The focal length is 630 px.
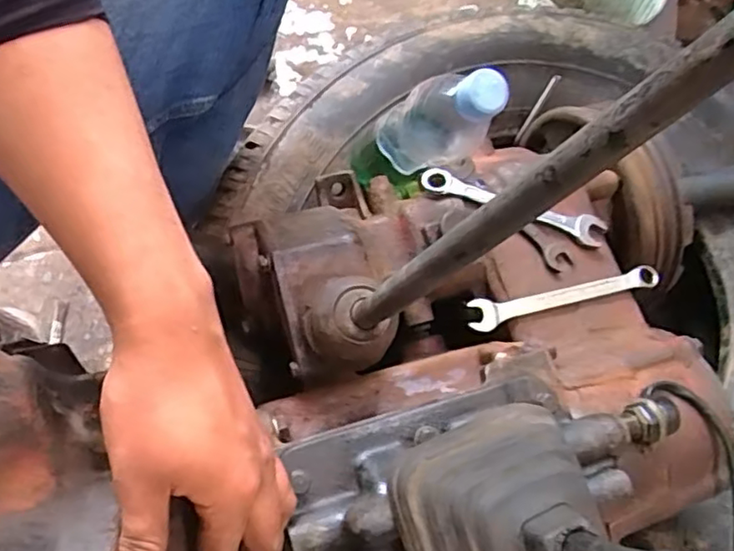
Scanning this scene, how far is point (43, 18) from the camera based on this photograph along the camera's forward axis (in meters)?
0.274

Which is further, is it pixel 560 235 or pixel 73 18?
pixel 560 235

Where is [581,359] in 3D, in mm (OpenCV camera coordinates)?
(161, 63, 473)

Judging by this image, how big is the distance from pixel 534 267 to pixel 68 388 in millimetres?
348

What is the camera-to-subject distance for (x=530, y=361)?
430 millimetres

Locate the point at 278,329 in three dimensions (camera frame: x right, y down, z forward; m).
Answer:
(-0.067, 0.040, 0.474)

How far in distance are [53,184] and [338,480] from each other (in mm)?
231

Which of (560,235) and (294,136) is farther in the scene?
(294,136)

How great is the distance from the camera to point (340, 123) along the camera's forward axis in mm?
647

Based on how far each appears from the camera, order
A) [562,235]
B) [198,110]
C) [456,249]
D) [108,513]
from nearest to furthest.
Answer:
[456,249], [108,513], [198,110], [562,235]

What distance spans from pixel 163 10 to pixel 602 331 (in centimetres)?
37.9

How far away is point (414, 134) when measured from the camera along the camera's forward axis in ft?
1.718

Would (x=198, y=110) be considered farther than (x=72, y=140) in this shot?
Yes

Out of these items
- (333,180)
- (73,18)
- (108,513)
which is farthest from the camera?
(333,180)

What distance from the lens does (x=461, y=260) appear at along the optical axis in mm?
258

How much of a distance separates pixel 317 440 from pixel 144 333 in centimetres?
14.5

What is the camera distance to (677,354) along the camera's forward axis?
18.19 inches

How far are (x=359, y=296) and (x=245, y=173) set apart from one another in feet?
0.906

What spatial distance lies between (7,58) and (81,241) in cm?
8.3

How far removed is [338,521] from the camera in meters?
0.368

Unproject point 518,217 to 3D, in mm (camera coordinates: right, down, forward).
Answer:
(55, -21, 227)

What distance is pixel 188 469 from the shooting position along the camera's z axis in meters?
0.293

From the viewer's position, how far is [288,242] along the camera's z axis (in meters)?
0.459
